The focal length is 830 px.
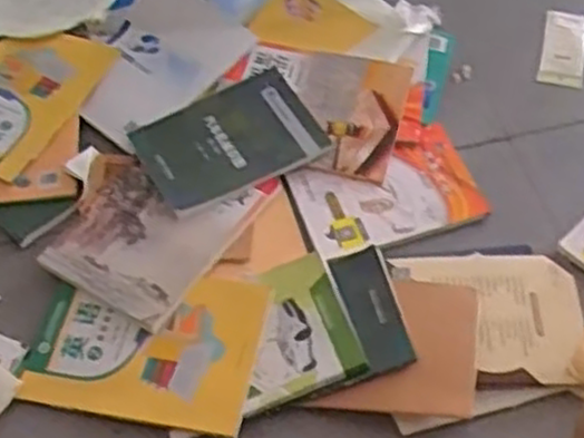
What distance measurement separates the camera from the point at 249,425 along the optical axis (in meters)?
0.97

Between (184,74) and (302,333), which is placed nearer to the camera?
(302,333)

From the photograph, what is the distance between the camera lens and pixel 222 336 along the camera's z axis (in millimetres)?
1019

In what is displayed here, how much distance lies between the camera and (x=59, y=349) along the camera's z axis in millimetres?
1026

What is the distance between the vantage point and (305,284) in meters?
1.05

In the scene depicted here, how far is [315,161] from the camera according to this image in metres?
1.17

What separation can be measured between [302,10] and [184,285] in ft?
1.64

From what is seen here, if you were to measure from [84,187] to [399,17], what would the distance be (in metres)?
0.53

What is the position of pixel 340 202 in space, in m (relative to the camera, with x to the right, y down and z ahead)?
(0.066, -0.023, 1.131)

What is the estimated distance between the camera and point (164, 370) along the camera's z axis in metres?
1.00

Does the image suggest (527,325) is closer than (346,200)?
Yes

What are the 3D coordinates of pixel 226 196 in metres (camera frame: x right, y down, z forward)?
(-0.088, -0.030, 1.123)

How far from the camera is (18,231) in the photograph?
1.10 m

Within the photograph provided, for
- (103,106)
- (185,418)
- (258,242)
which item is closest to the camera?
(185,418)

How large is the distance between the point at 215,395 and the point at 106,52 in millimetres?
577

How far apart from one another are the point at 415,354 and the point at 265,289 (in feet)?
0.68

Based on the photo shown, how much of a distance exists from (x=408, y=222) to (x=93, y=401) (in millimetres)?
462

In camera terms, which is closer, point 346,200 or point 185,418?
point 185,418

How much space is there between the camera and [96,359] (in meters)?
1.01

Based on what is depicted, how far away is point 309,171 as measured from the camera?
1.16m

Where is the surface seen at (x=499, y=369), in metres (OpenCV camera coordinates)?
(0.244, 0.177, 0.977)

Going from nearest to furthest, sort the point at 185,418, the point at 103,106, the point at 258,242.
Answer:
the point at 185,418 < the point at 258,242 < the point at 103,106

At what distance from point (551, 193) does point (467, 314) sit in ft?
0.80
